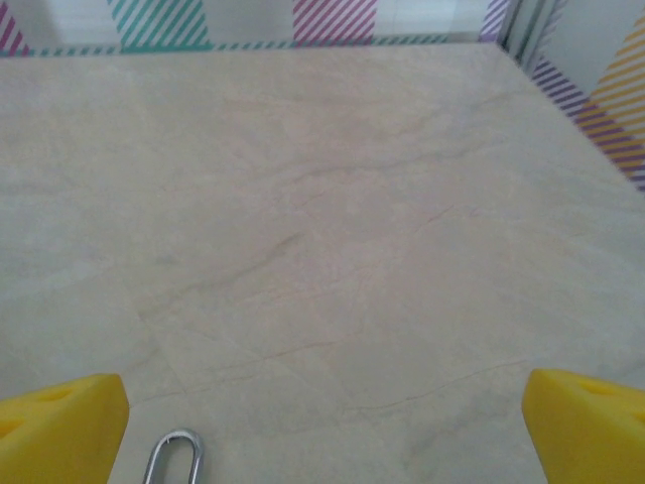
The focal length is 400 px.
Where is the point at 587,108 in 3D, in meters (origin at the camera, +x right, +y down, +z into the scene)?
(0.265, -0.133, 0.386)

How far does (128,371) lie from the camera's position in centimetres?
17.8

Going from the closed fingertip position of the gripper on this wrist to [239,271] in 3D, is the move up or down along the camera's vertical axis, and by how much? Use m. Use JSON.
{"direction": "up", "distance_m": 0.020}

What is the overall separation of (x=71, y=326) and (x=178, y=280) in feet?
0.18

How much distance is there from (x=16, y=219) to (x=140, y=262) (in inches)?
3.44

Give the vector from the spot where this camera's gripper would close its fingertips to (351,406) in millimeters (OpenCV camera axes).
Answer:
(13, 36, 79)

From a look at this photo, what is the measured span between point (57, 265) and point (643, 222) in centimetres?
35.4

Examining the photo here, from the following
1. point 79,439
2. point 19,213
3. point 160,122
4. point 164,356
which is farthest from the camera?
point 160,122

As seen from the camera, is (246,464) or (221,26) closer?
(246,464)

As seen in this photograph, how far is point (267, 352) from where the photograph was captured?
186 mm

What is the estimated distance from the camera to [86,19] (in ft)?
1.25

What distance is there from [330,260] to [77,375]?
0.13 m

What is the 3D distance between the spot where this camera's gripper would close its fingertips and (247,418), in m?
0.09

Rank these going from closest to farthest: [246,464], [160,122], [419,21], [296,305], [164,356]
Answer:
[246,464], [164,356], [296,305], [160,122], [419,21]

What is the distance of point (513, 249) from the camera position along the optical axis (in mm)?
233

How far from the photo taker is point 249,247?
0.23 metres

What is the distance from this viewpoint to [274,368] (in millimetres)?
181

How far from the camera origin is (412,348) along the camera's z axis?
0.19m

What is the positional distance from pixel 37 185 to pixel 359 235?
20.8cm

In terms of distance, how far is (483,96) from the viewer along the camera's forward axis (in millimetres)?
348

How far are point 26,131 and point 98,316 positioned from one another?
184 mm

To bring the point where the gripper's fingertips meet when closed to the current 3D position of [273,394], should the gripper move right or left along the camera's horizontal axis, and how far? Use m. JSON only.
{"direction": "left", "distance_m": 0.021}

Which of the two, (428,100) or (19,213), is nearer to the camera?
(19,213)

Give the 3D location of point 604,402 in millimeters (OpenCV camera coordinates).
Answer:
(53, 29, 72)

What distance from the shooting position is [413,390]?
177mm

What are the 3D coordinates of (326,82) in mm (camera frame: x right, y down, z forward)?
(7, -144, 352)
